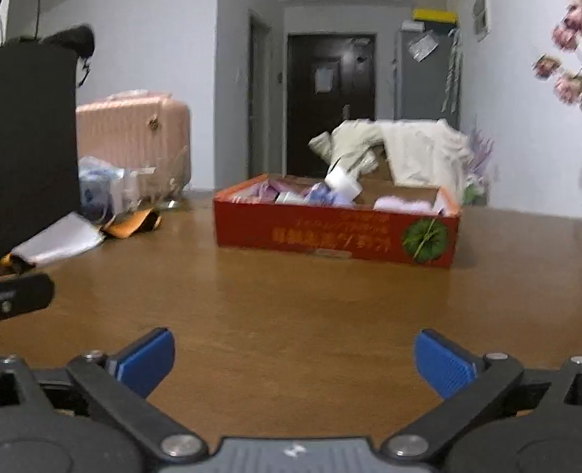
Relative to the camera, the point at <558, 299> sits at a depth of thirty-six centimetres.
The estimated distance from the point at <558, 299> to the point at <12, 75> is seventy-eight centimetres.
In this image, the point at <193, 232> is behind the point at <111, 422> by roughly fifty-five centimetres.
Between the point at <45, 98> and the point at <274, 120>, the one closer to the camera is the point at <45, 98>.
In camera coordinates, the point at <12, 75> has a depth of forty-two centimetres.
